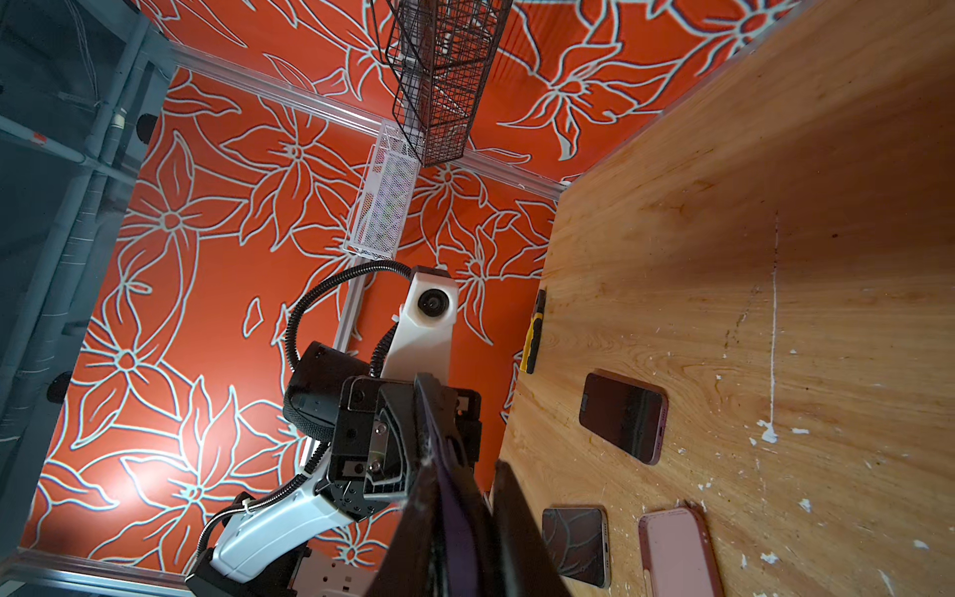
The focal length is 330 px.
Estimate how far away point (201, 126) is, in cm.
75.9
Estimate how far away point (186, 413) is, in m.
0.725
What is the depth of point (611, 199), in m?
0.577
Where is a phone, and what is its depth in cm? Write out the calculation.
Pixel: (621, 405)
Endpoints: (615, 444), (633, 381)
Span in pixels = √((633 - 615)² + (444 - 381)²) = 66 px
Actual span ≈ 7.4 cm
Distance from the camera = focal length · actual span / span in pixels = 330 · 7.4 / 66 = 37.0 cm
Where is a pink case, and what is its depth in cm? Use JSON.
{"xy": [681, 573], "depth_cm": 28.4}
